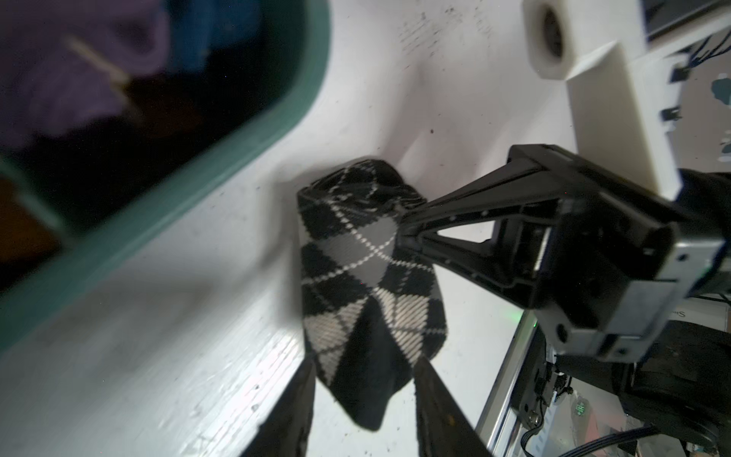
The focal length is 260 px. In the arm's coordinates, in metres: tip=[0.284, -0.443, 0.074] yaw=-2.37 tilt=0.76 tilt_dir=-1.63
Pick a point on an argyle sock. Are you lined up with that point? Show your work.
Argyle sock: at (356, 269)
Where the gripper would land if lowered vertically: (333, 349)
Offset right in the image ~ 0.012 m
Offset up in the image ~ 0.032 m
Image right, in the arm's axes = (cos(yaw), sin(yaw)) = (cos(-2.37), sin(-2.37)) = (-0.717, -0.697)
Image up, in the arm's axes = (-sin(yaw), cos(yaw)) = (0.697, -0.717)
Move = offset right * image right + offset up * image up = 0.012 * (-0.717, -0.697) + 0.032 * (0.697, -0.717) = (0.014, -0.031) m
Target = tip + move = (0.284, -0.443) + (0.014, -0.031) = (0.298, -0.474) m
Distance to move = sqrt(0.014**2 + (-0.031)**2) = 0.034 m
Lined up (within 0.02 m)? 0.034 >= 0.02, so no
